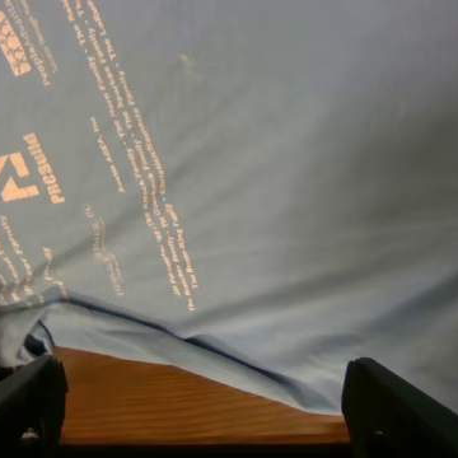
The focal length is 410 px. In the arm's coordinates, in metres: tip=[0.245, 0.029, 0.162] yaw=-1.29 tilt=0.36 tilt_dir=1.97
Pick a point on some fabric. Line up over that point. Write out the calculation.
Fabric: at (253, 191)
Going straight down, the gripper lands at: (308, 161)
Gap right in the picture ≈ -0.032 m
Gap up in the picture ≈ -0.023 m
Picture right, in the arm's axes = (cos(yaw), sin(yaw)) = (cos(-1.29), sin(-1.29)) = (0.277, -0.961)
Picture up, in the arm's axes = (-sin(yaw), cos(yaw)) = (0.961, 0.277)
Move = gap right × picture right + gap up × picture up = -0.032 × (0.277, -0.961) + (-0.023) × (0.961, 0.277) = (-0.031, 0.024) m
New position = tip + move = (0.245, 0.029) + (-0.031, 0.024) = (0.214, 0.053) m
Distance to move = √((-0.031)² + 0.024²) = 0.039 m
Lined up before moving (within 0.02 m)? 0.039 ≥ 0.02, so no
